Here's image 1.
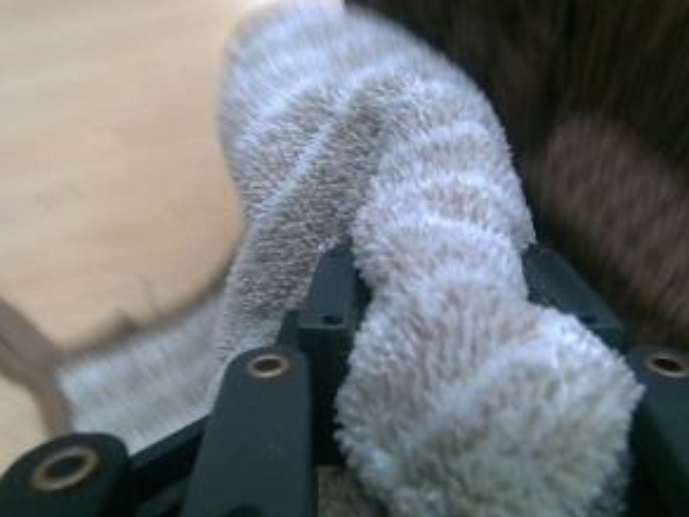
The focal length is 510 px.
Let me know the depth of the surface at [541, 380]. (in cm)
6 centimetres
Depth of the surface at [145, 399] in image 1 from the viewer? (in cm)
16 centimetres
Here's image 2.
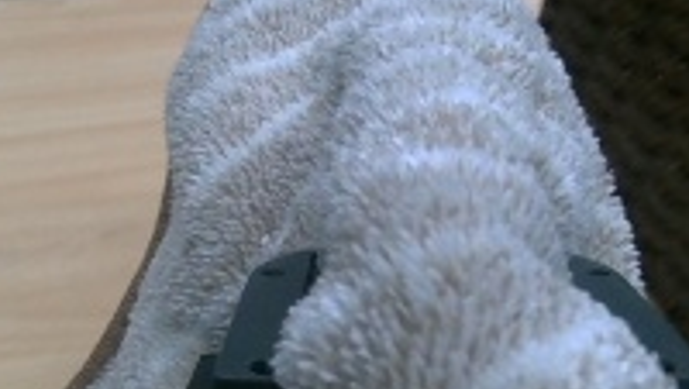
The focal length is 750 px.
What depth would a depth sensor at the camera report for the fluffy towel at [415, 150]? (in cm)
9 centimetres
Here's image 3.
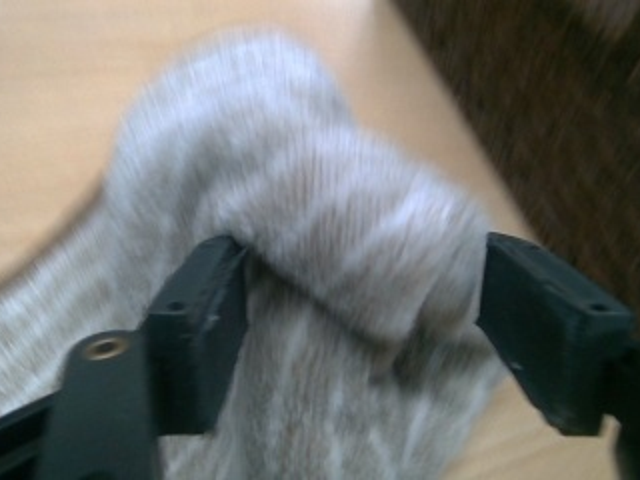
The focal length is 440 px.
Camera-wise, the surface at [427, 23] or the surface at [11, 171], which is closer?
the surface at [11, 171]
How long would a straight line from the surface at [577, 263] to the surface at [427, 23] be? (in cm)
15 centimetres
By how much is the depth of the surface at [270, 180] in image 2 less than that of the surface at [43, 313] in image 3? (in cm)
4 centimetres
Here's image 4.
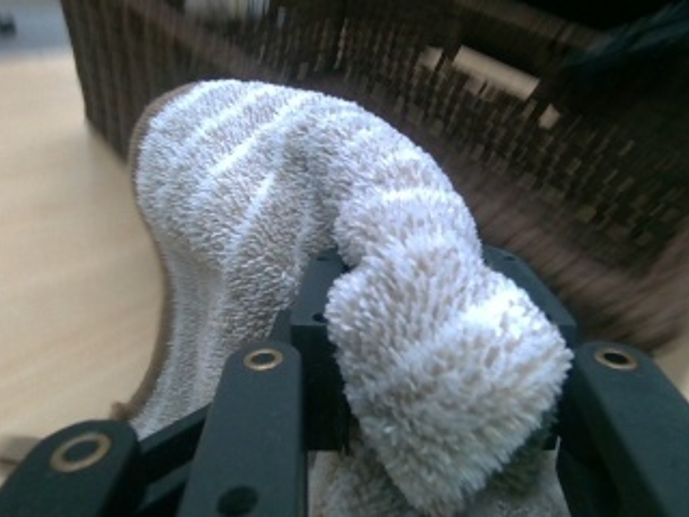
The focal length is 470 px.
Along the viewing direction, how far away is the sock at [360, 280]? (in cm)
8 centimetres
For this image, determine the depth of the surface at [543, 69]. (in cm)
34 centimetres
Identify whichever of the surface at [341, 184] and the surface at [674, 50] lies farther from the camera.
the surface at [674, 50]
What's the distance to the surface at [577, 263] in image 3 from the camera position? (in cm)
18 centimetres
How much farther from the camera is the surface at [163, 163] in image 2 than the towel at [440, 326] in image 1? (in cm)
25 centimetres
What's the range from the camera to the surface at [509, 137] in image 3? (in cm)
20 centimetres
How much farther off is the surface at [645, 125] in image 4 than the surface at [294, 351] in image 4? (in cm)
23 centimetres
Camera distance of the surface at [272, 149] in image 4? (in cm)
12 centimetres
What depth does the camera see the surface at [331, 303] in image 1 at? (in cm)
8 centimetres
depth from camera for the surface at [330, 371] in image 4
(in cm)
8 centimetres
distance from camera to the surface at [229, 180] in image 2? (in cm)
12 centimetres
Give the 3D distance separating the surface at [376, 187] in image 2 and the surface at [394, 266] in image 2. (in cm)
1 centimetre
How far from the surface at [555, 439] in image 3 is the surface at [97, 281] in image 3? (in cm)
17 centimetres
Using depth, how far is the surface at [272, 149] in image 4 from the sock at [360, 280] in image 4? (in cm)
5 centimetres
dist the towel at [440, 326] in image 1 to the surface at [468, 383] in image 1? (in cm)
1 centimetre
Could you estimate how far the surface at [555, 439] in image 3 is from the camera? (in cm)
15 centimetres
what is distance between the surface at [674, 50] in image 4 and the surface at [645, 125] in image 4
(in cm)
5 centimetres
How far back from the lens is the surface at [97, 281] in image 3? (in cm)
16 centimetres
